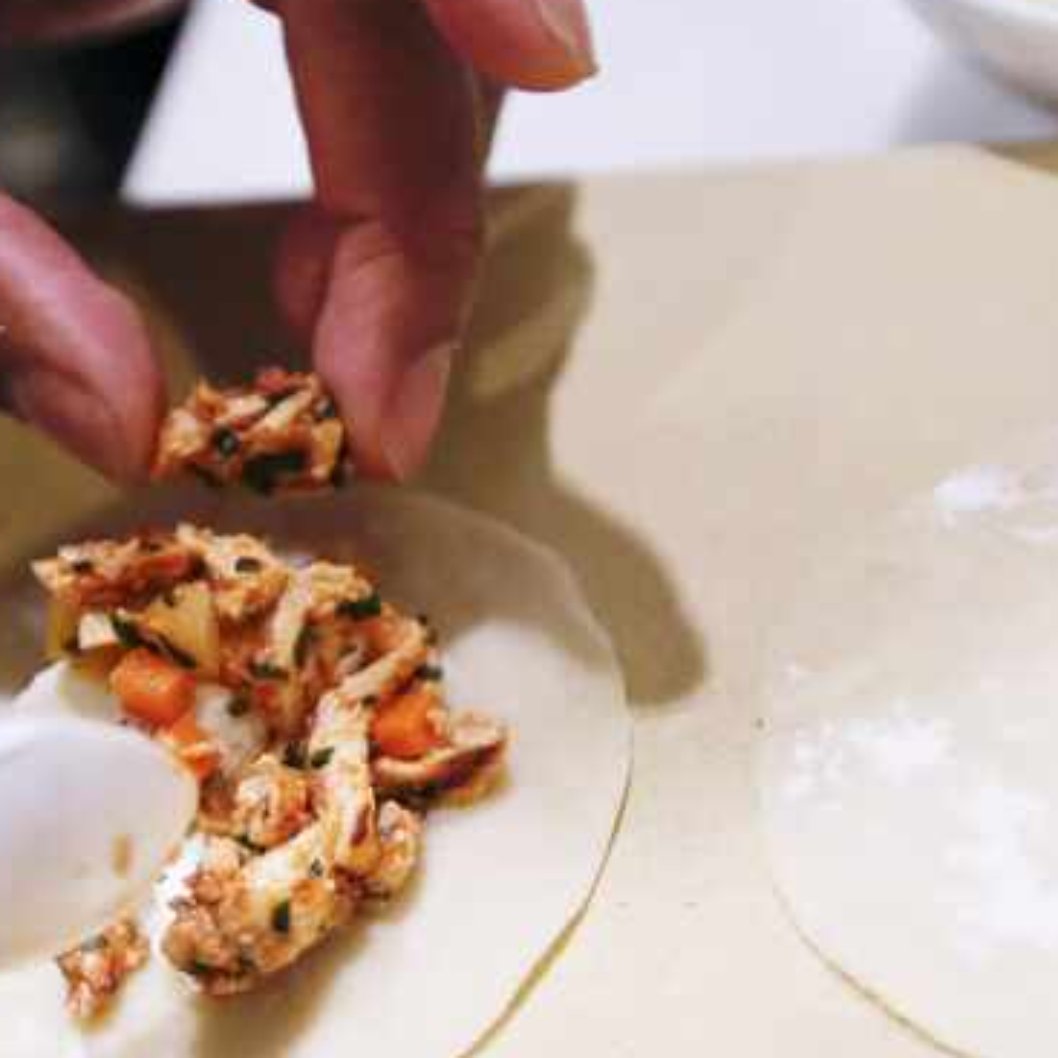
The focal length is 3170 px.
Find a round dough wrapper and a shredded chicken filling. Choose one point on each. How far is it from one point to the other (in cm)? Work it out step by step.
Round dough wrapper: at (353, 984), depth ≈ 34.9 cm
Shredded chicken filling: at (307, 768), depth ≈ 35.5 cm
Difference in the image plane ≈ 2.4 cm
Depth difference = 35.5 - 34.9 = 0.6 cm
Straight-line distance = √(difference in the image plane² + depth difference²) = √(2.4² + 0.6²) = 2.5 cm
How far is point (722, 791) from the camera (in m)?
0.355
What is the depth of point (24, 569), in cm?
40.3
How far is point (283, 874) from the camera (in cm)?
34.0
